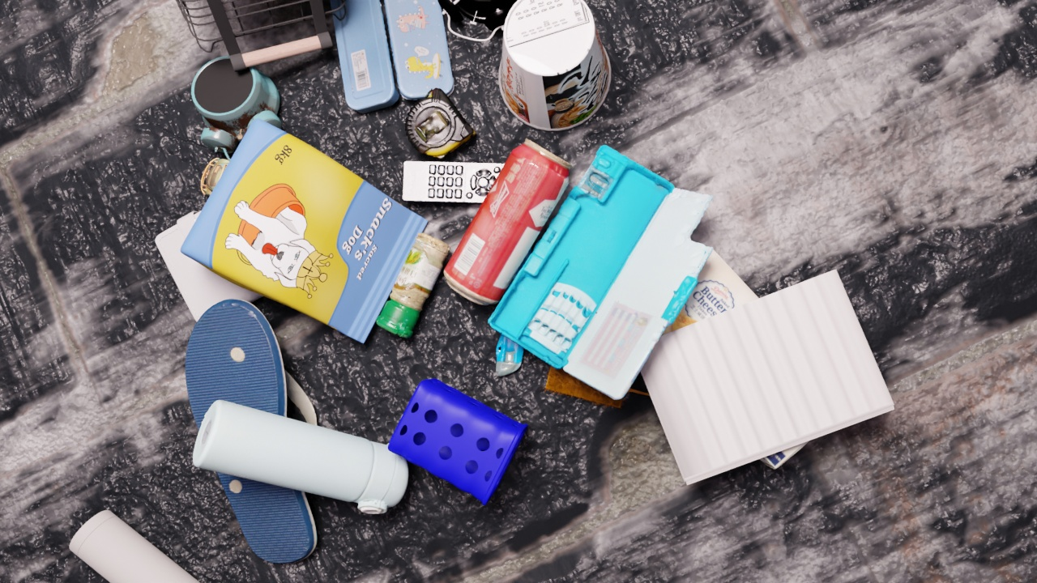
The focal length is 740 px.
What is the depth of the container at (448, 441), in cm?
76.4
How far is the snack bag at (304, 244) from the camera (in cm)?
77.7
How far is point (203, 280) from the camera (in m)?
0.81
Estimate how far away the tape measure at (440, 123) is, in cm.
80.4
